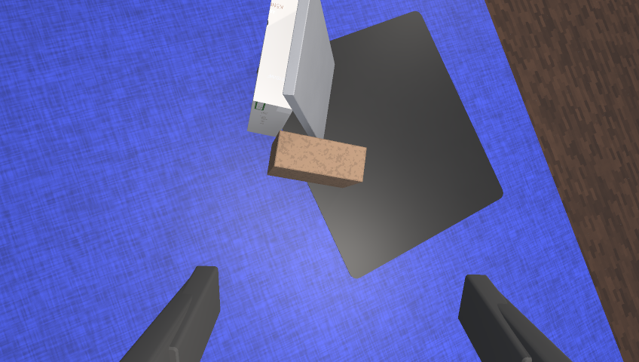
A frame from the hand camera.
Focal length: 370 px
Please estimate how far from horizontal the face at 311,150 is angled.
0 deg
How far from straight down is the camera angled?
15 deg
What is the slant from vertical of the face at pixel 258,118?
0 deg
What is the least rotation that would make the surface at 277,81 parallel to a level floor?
0 deg
